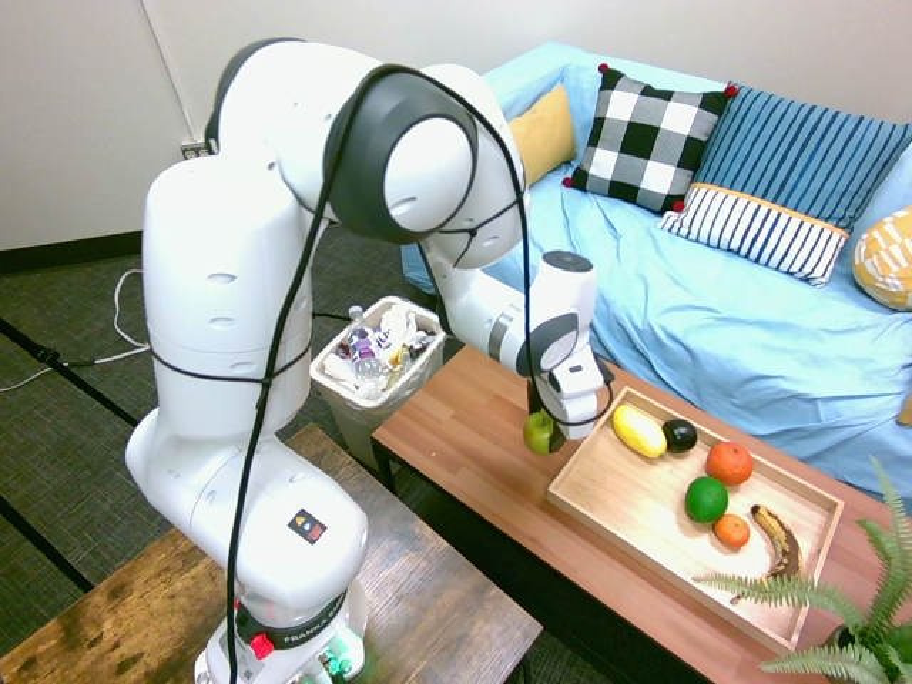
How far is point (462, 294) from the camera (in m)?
0.73
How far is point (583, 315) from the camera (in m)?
0.76
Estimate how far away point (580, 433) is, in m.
0.82
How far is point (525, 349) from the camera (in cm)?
69.7
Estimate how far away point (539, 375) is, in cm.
72.6
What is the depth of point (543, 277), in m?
0.73
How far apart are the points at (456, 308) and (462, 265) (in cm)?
17.6
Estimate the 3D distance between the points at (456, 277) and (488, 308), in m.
0.07
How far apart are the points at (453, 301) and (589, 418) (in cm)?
26.6
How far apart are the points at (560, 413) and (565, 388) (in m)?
0.07
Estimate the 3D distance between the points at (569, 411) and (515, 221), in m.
0.37
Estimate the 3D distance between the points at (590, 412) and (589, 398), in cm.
2.2
